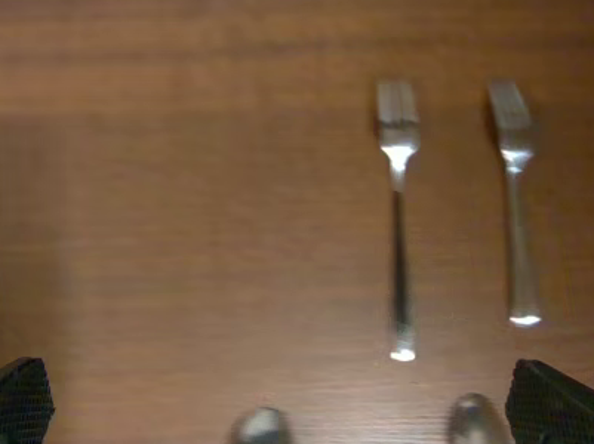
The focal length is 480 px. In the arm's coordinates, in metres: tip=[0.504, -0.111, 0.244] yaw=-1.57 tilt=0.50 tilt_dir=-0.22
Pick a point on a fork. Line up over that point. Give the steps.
Fork: at (399, 120)
Going straight down, the gripper lands at: (234, 277)
Error right in the image ≈ 0.119 m
Error up in the image ≈ 0.114 m
Image right, in the arm's axes = (cos(yaw), sin(yaw)) = (cos(-1.57), sin(-1.57)) = (0.001, -1.000)
Image up, in the arm's axes = (-sin(yaw), cos(yaw)) = (1.000, 0.001)
Move = error right × image right + error up × image up = 0.119 × (0.001, -1.000) + 0.114 × (1.000, 0.001) = (0.114, -0.119) m
New position = tip + move = (0.504, -0.111) + (0.114, -0.119) = (0.618, -0.230) m
Distance to move = √(0.114² + (-0.119)²) = 0.165 m
Lined up before the move (within 0.02 m)? 0.165 ≥ 0.02, so no
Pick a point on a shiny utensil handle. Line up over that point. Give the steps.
Shiny utensil handle: at (523, 280)
Going straight down, the gripper lands at: (234, 277)
Error right in the image ≈ 0.219 m
Error up in the image ≈ -0.004 m
Image right, in the arm's axes = (cos(yaw), sin(yaw)) = (cos(-1.57), sin(-1.57)) = (0.001, -1.000)
Image up, in the arm's axes = (-sin(yaw), cos(yaw)) = (1.000, 0.001)
Move = error right × image right + error up × image up = 0.219 × (0.001, -1.000) + (-0.004) × (1.000, 0.001) = (-0.004, -0.219) m
New position = tip + move = (0.504, -0.111) + (-0.004, -0.219) = (0.500, -0.330) m
Distance to move = √((-0.004)² + (-0.219)²) = 0.219 m
Lined up before the move (within 0.02 m)? 0.219 ≥ 0.02, so no
